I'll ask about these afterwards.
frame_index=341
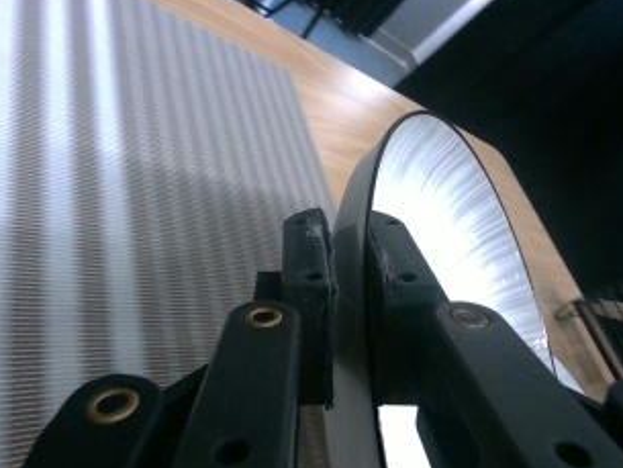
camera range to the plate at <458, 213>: 0.20 meters.
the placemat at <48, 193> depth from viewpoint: 0.17 meters.
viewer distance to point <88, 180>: 0.19 meters.
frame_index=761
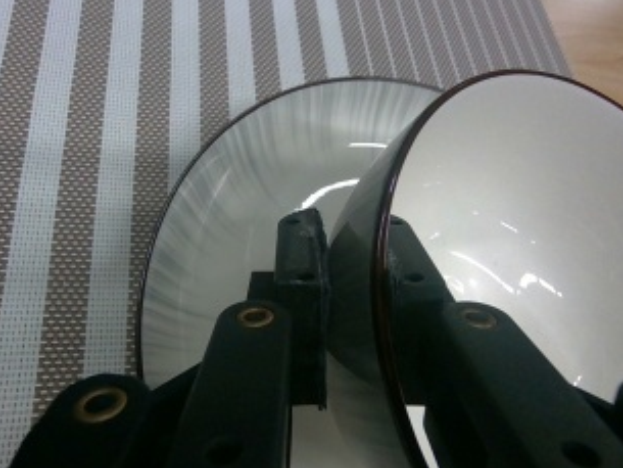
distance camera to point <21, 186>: 0.14 meters.
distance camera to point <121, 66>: 0.17 meters.
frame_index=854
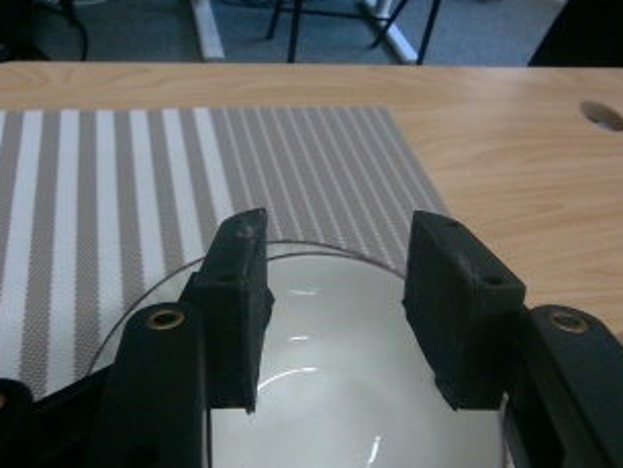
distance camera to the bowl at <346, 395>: 0.21 meters.
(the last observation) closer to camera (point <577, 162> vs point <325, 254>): Point <325, 254>.
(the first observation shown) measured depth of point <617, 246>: 1.19 meters.
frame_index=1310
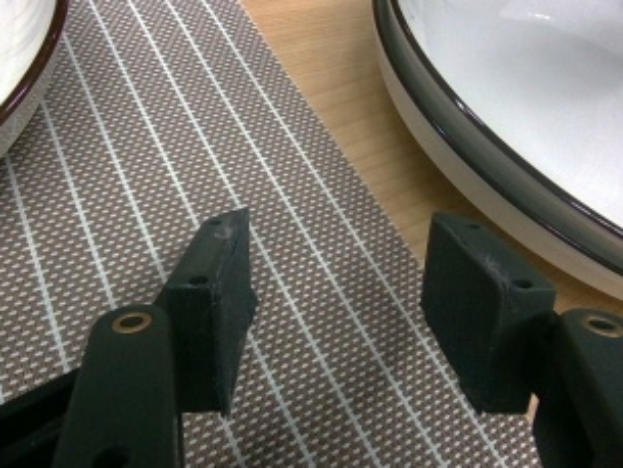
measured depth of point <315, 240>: 0.12 meters.
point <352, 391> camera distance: 0.10 meters.
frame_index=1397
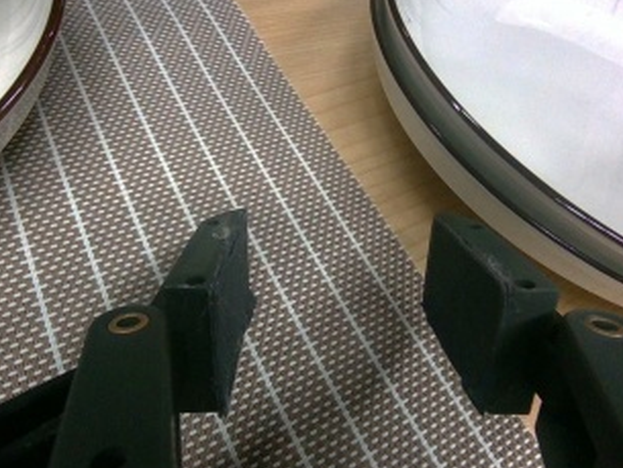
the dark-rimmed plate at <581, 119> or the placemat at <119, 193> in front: The placemat.
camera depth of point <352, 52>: 0.17 meters.
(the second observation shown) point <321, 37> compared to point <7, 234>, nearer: Point <7, 234>.
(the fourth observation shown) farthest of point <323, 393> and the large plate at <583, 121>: The large plate at <583, 121>.
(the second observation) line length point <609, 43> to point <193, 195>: 0.31 meters.
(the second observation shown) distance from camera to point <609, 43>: 0.30 meters.
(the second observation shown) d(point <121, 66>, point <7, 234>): 0.08 meters.
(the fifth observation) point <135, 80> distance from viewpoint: 0.14 meters.
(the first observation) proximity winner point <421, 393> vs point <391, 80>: Point <421, 393>.
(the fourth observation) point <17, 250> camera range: 0.10 meters.
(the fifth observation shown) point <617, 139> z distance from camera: 0.16 meters.
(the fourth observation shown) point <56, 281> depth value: 0.10 meters.
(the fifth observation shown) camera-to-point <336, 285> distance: 0.12 meters.
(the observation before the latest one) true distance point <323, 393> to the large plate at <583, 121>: 0.13 meters.
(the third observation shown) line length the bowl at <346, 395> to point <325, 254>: 0.07 meters.
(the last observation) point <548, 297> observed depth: 0.06 meters.
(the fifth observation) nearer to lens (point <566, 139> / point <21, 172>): Point <21, 172>.
